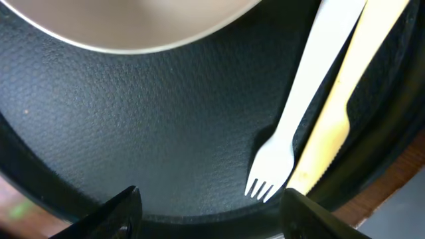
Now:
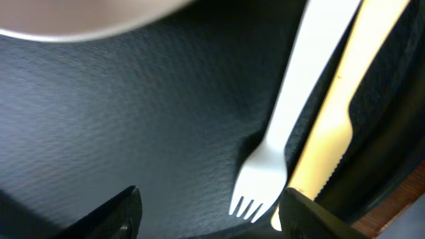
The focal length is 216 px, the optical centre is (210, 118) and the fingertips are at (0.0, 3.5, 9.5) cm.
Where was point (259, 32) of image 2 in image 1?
[273, 43]
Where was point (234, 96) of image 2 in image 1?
[251, 95]
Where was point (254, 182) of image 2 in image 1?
[266, 167]
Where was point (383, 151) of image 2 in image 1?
[374, 142]
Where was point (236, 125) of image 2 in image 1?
[252, 119]
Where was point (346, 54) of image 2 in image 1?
[345, 62]
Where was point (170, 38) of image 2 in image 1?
[200, 47]
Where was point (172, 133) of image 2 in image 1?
[198, 126]
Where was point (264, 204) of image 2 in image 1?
[274, 186]
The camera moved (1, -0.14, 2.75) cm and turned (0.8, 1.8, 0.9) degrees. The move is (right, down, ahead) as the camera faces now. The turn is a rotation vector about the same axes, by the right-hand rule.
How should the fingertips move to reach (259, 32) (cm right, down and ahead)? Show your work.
Same point in image 1: (273, 43)
Lens distortion: small
Corrected for the turn = (273, 43) rotated by (-0.8, -1.8, -0.9) degrees = (264, 46)
Shift in y = 46 - 32 = 14 px
Pixels from centre = 46 - 118 = -72 px
Depth = (focal length * move down - pixels from centre * move ahead) / shift = (216 * (-0.14) - (-72) * 2.75) / 14 = (-30.24 - (-198)) / 14 = 167.76 / 14 = 12.0 cm
Right of the camera = (x - centre x) * depth / focal length = (259 - 210) * 12.0 / 216 = 2.7 cm
Down from the camera = (y - centre y) * depth / focal length = (32 - 118) * 12.0 / 216 = -4.8 cm
From the fingertips = (right, down, depth) - fingertips = (2.7, -4.8, 12.0) - (0.0, 3.5, 9.5) = (2.7, -8.3, 2.5) cm
Between the fingers? no
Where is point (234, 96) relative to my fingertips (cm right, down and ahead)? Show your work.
Same point in image 1: (251, 95)
Lens distortion: small
Corrected for the turn = (251, 95) rotated by (-0.8, -1.8, -0.9) degrees = (244, 98)
Shift in x = 244 - 234 = 10 px
Pixels from centre = 244 - 210 = 34 px
Depth = (focal length * move right - pixels from centre * move ahead) / shift = (216 * 1 - 34 * 2.75) / 10 = (216 - 93.5) / 10 = 122.5 / 10 = 12.2 cm
Right of the camera = (x - centre x) * depth / focal length = (234 - 210) * 12.2 / 216 = 1.4 cm
Down from the camera = (y - centre y) * depth / focal length = (96 - 118) * 12.2 / 216 = -1.2 cm
From the fingertips = (right, down, depth) - fingertips = (1.4, -1.2, 12.2) - (0.0, 3.5, 9.5) = (1.4, -4.7, 2.7) cm
Between the fingers? no
